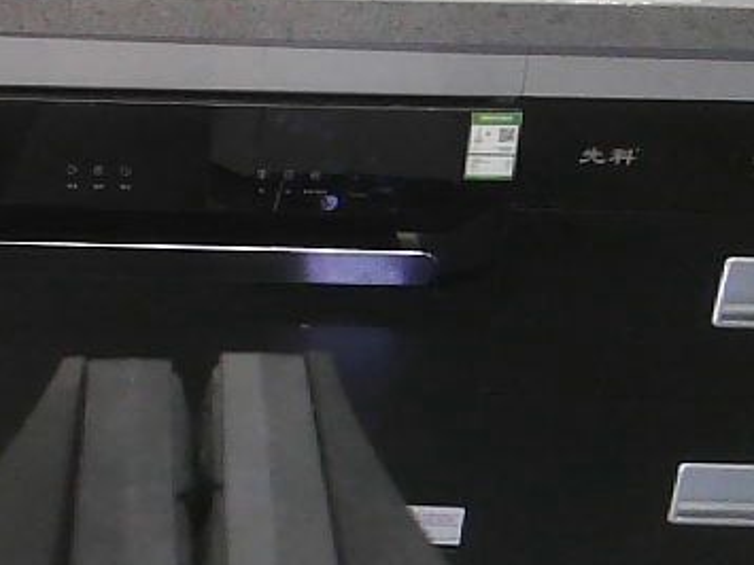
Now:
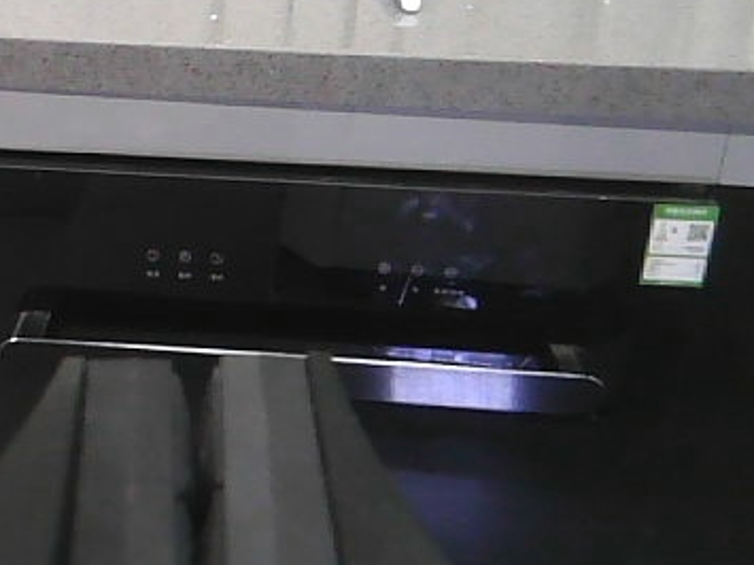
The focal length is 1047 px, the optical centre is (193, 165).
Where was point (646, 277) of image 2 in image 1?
[469, 173]
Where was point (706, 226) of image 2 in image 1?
[512, 129]
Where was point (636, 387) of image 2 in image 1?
[468, 267]
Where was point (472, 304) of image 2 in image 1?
[334, 202]
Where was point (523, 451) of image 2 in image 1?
[382, 325]
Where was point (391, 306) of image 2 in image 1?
[273, 207]
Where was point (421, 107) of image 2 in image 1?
[286, 38]
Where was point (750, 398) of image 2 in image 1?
[559, 272]
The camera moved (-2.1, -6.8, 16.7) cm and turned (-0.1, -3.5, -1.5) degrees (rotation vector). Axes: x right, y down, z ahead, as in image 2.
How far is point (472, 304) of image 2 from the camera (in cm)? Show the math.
Same point in image 1: (334, 202)
Lens distortion: small
With the camera's turn undone = (334, 202) rotated by (0.1, 3.5, 1.5) degrees = (399, 205)
Parallax in y = 205 - 304 = -99 px
Pixels from centre = 205 - 165 = 40 px
Depth = (focal length · move down - pixels from centre · move ahead) / parallax = (1047 · (-6.8) - 40 · 16.7) / (-99) = (-7119.6 - 668) / (-99) = -7787.6 / (-99) = 78.7 cm
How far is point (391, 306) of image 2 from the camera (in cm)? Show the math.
Same point in image 1: (273, 207)
Lens distortion: small
With the camera's turn undone = (273, 207) rotated by (0.1, 3.5, 1.5) degrees = (337, 208)
Parallax in y = 208 - 306 = -98 px
Pixels from centre = 208 - 165 = 43 px
Depth = (focal length · move down - pixels from centre · move ahead) / parallax = (1047 · (-6.8) - 43 · 16.7) / (-98) = (-7119.6 - 718.1) / (-98) = -7837.7 / (-98) = 80.0 cm
